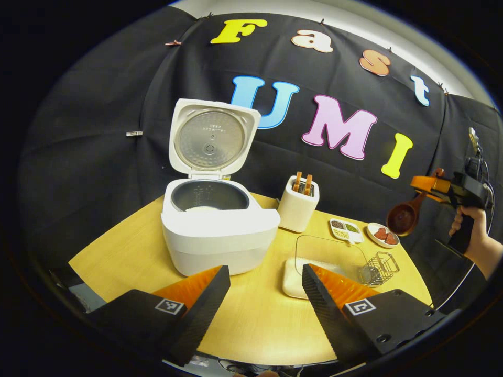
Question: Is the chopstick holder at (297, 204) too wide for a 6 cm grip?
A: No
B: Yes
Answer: B

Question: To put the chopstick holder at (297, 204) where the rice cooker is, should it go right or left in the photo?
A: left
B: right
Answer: A

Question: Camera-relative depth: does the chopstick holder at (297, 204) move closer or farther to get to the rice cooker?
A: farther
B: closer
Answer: B

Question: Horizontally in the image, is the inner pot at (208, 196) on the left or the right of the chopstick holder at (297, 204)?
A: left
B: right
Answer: A

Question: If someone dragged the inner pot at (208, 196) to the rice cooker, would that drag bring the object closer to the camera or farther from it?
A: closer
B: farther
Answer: A

